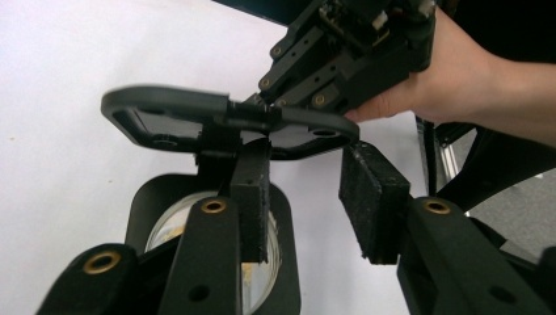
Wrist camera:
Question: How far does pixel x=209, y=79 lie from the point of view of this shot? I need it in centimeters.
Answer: 28.0 centimeters.

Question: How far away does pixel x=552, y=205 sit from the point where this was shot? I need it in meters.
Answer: 1.265 meters.

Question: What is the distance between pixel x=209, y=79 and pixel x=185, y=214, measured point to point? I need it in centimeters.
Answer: 18.4 centimeters.

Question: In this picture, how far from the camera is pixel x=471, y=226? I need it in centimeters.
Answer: 6.4 centimeters.

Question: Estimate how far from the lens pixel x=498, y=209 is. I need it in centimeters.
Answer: 114.9 centimeters.

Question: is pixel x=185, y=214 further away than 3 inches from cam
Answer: Yes.

